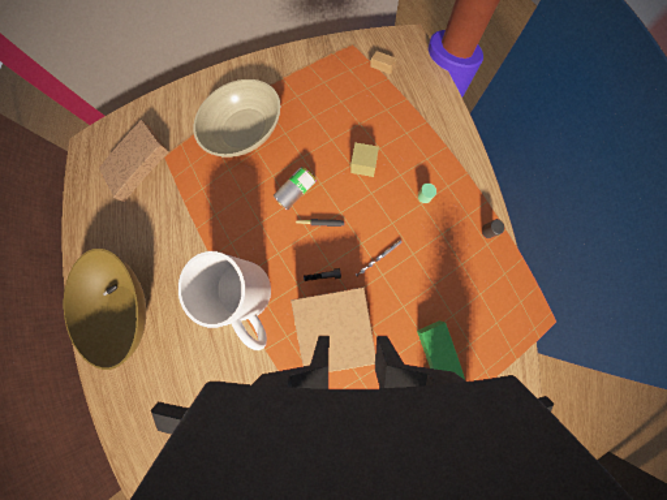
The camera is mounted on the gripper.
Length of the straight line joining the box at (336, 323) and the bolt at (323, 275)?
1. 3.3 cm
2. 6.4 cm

2

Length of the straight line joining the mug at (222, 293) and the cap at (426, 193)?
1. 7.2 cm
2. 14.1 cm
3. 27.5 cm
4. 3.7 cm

3

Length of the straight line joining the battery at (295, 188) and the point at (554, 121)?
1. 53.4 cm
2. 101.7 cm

1

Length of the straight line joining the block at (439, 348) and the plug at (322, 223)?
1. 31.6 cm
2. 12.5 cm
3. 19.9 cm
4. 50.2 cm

3

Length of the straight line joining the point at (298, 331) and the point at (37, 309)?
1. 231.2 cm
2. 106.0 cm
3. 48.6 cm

3

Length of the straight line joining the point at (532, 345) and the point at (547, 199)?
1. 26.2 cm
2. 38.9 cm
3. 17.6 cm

2

